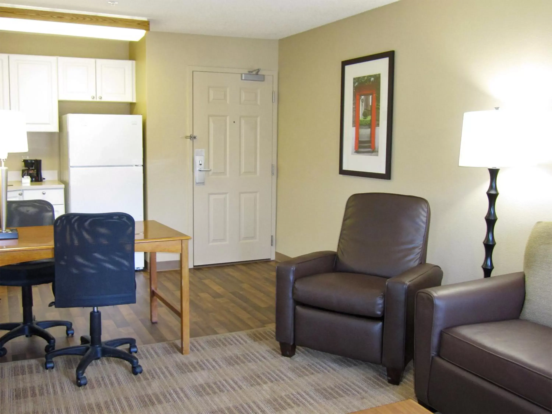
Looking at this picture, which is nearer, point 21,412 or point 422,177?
point 21,412

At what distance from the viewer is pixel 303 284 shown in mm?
3256

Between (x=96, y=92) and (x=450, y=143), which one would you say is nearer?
(x=450, y=143)

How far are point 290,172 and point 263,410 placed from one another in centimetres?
329

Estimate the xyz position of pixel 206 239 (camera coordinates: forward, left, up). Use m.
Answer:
(5.77, 0.73, -0.34)

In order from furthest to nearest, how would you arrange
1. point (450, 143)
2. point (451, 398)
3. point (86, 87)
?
point (86, 87)
point (450, 143)
point (451, 398)

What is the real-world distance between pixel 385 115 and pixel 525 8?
134 cm

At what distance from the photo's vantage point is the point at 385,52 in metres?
4.26

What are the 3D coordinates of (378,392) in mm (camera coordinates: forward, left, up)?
(2941, -545, -987)

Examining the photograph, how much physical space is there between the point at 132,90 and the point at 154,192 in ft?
3.53

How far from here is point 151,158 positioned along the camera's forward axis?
546cm

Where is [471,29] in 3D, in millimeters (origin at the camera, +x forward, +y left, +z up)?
(3514, -1242, 1130)

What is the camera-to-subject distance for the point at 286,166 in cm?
580

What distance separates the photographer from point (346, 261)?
361 cm

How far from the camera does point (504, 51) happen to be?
10.8 ft

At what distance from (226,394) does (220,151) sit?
10.6 ft

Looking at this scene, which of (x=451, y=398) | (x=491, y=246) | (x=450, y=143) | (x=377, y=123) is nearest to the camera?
(x=451, y=398)

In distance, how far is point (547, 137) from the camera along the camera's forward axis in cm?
282

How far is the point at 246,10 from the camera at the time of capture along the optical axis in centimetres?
447

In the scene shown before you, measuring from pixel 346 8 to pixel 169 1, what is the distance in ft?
4.53

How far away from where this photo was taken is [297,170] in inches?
220

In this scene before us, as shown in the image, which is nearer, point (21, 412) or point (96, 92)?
point (21, 412)

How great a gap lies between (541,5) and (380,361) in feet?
7.06
